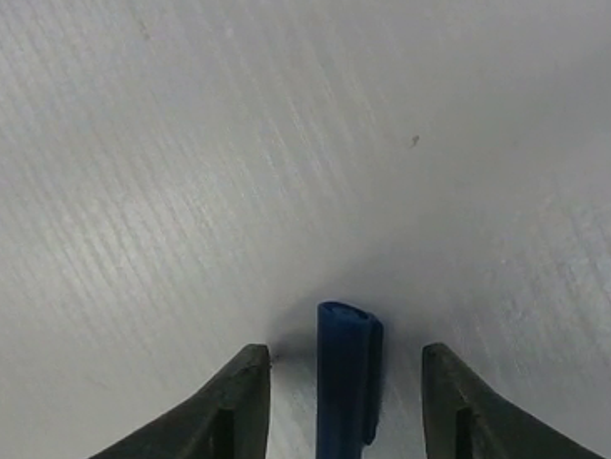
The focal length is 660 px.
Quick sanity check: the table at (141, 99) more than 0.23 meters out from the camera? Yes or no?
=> no
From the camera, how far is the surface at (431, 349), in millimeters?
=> 136 millimeters
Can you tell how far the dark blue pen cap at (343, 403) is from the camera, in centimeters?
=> 14.5 centimeters
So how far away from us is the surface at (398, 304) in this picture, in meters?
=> 0.145 meters
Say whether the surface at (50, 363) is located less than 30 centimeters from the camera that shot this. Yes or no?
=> yes
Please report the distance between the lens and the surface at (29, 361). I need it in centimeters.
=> 16.3 centimeters
